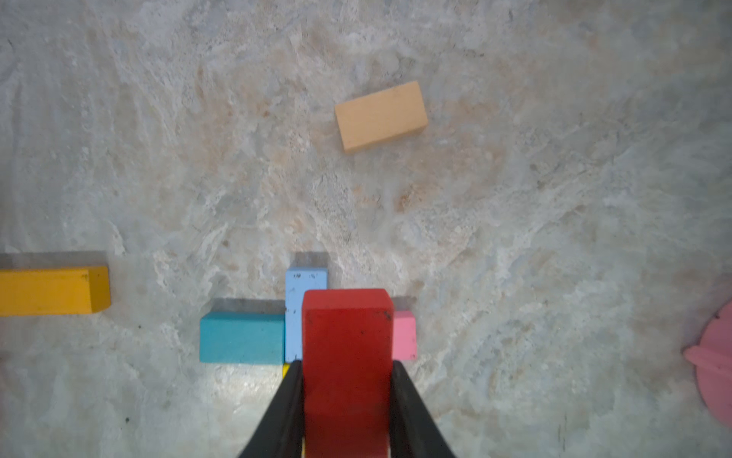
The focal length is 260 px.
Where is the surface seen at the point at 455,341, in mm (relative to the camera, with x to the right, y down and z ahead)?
(80, 80, 195)

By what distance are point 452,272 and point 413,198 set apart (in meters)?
0.060

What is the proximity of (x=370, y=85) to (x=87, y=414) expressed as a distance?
31.3 cm

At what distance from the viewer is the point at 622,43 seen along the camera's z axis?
19.0 centimetres

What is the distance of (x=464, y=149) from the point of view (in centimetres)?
19.1

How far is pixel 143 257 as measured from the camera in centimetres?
18.9

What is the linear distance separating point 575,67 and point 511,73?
4.8cm

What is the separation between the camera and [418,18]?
0.614ft

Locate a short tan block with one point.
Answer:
[381, 116]

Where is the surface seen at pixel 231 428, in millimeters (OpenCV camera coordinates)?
(-90, 141, 195)

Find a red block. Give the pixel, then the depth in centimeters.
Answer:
(346, 357), 8.1 centimeters

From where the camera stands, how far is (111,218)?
7.41 inches

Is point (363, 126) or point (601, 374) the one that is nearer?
point (363, 126)

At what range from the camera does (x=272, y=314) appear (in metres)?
0.192

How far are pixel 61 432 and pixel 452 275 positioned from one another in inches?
12.45

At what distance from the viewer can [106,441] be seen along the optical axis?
0.194m

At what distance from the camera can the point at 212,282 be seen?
0.626 feet
